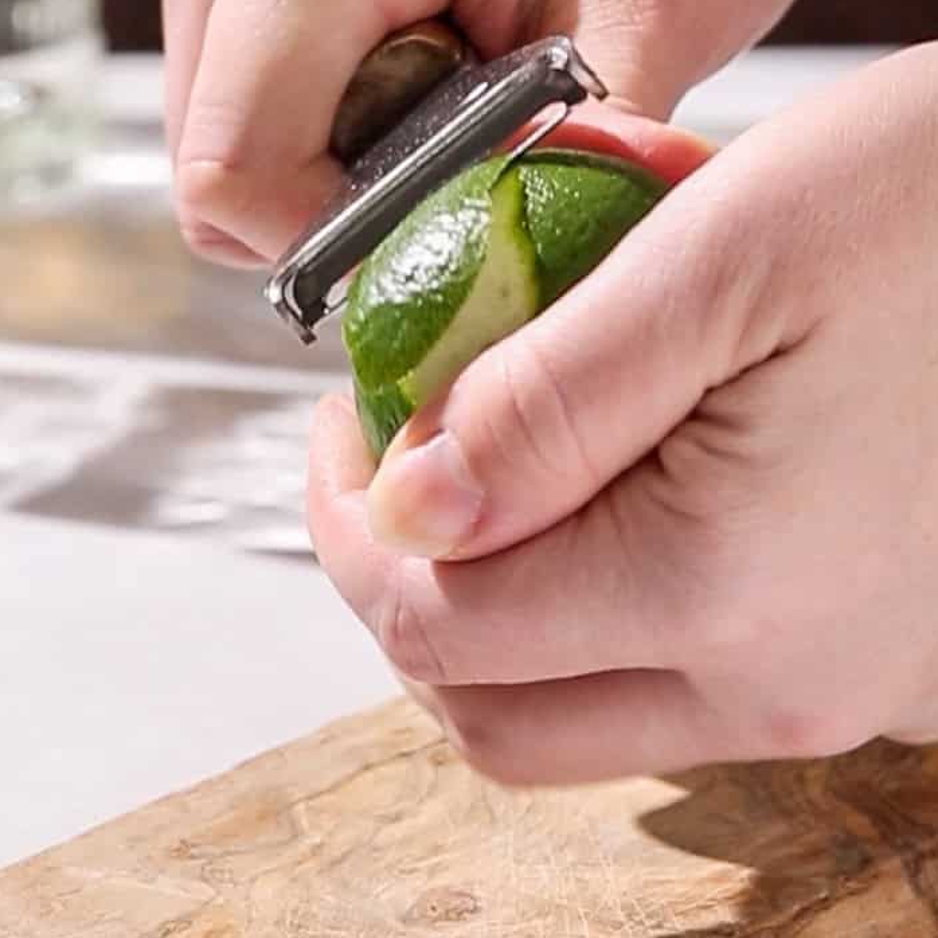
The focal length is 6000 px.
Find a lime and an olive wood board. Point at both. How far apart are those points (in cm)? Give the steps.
Lime: at (481, 272), depth ≈ 78.3 cm
Olive wood board: at (530, 919), depth ≈ 80.3 cm
Offset across the image ≈ 8.8 cm
Depth offset = 80.3 - 78.3 = 2.0 cm
Total distance = √(offset across the image² + depth offset²) = √(8.8² + 2.0²) = 9.0 cm
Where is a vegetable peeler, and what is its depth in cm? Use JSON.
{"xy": [421, 145], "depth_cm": 81.7}
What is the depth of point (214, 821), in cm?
82.7
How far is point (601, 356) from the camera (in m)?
0.752
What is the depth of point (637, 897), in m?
0.810
